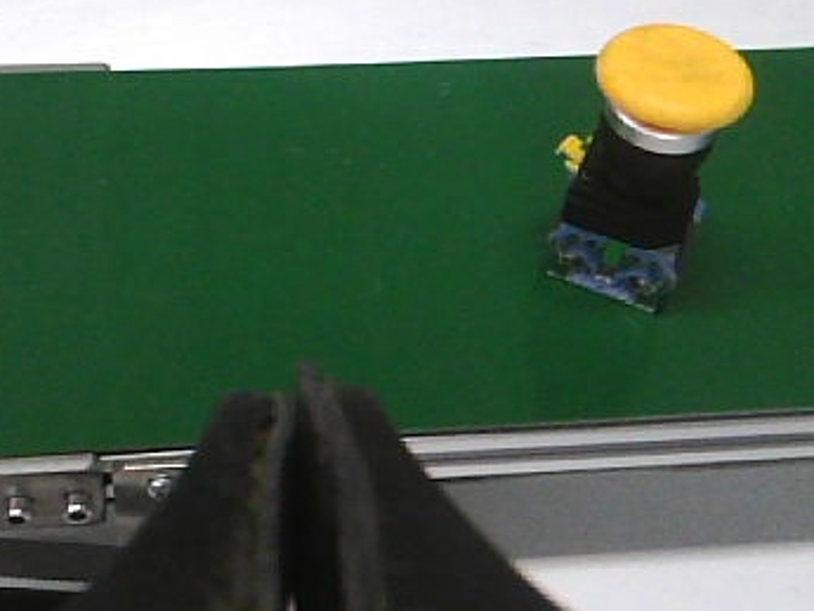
[INFO] breadth of the yellow button at 680,81 (cm): 3.7
